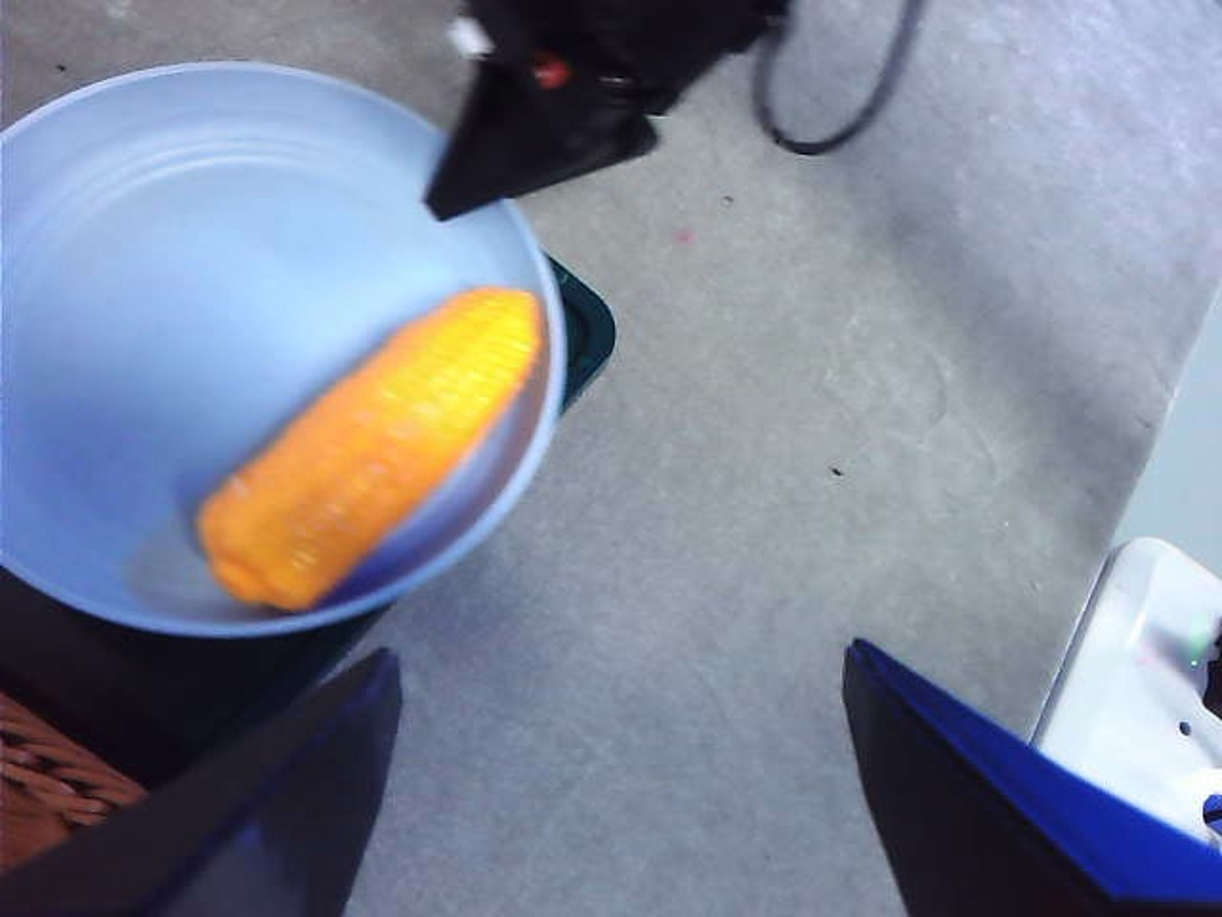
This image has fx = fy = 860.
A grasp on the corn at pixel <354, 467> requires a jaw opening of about 5 centimetres.
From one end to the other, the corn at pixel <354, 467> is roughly 15 centimetres.
